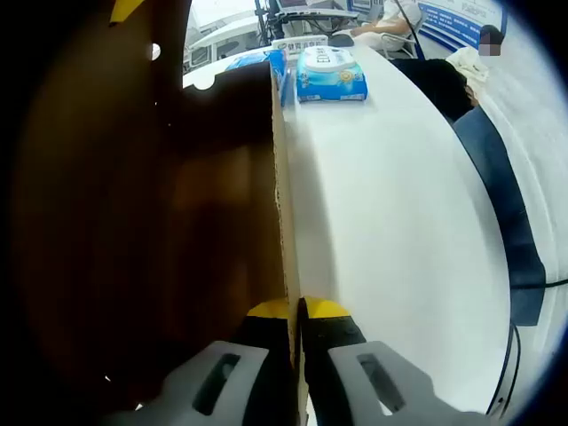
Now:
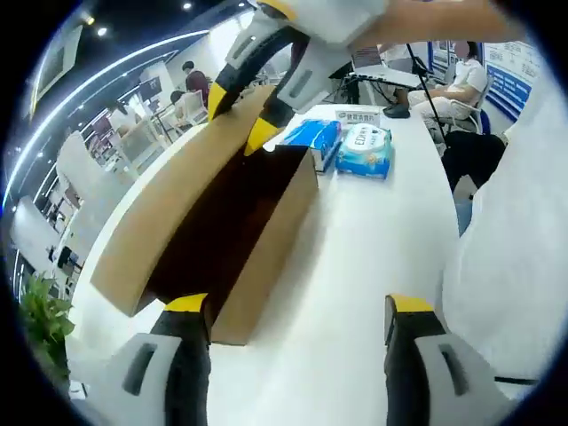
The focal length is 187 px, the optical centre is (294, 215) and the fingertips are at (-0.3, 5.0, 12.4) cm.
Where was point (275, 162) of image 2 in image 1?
[219, 98]
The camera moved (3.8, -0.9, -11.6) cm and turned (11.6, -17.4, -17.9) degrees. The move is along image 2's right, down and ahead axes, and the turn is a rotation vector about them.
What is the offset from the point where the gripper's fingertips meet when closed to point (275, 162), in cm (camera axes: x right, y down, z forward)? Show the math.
In image 1: (219, 98)
Lens distortion: too large to triangulate
Estimated depth ≈ 31.8 cm
Right of the camera ≈ -3.4 cm
Down from the camera ≈ -9.2 cm
From the fingertips = (right, down, depth) − fingertips = (-3.4, -9.2, 31.8) − (-0.3, 5.0, 12.4) = (-3.1, -14.2, 19.4) cm
Between the fingers? no
